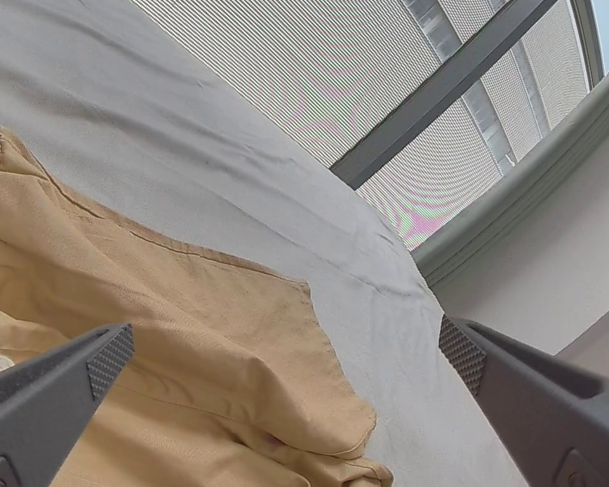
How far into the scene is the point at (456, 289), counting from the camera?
6.6 feet
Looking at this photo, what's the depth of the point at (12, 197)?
0.5 feet
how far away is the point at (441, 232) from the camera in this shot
6.1 feet
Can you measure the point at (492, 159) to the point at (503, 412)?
6.2 feet
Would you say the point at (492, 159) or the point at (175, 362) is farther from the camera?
The point at (492, 159)
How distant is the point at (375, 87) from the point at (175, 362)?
4.4 feet
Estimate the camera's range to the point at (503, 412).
0.2 feet
